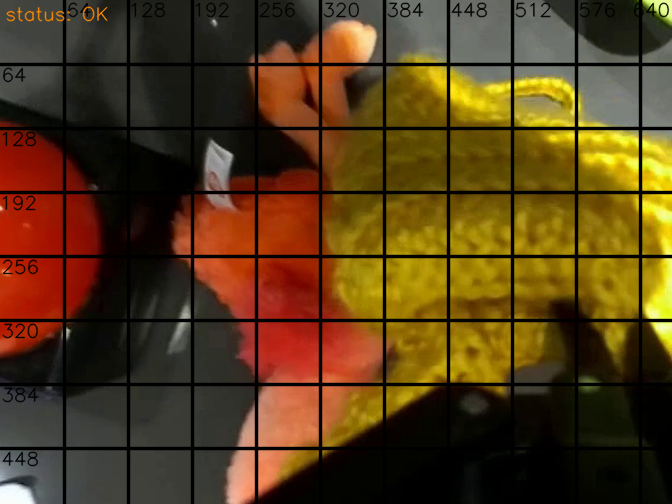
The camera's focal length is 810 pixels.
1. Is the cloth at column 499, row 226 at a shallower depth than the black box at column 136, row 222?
Yep
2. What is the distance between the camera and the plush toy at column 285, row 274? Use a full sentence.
The plush toy at column 285, row 274 is at a depth of 34.1 cm.
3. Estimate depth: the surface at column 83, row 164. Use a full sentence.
The scene depth at the surface at column 83, row 164 is 33.5 cm.
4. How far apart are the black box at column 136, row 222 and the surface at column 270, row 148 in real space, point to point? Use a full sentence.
In the real scene, the black box at column 136, row 222 and the surface at column 270, row 148 are separated by 8.0 cm, point to point.
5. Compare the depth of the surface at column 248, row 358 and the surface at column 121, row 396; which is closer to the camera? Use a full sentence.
Of the surface at column 121, row 396 and the surface at column 248, row 358, the one nearer the lens is the surface at column 248, row 358.
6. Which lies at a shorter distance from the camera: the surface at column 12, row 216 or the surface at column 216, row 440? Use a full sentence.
Weighing the surface at column 12, row 216 against the surface at column 216, row 440 for camera distance, the nearer is the surface at column 12, row 216.
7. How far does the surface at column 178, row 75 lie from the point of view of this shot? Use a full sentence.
The surface at column 178, row 75 appears at a camera distance of 40.9 cm.
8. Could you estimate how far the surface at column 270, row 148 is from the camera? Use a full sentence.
Looking through the camera, the surface at column 270, row 148 is about 40.5 cm away.
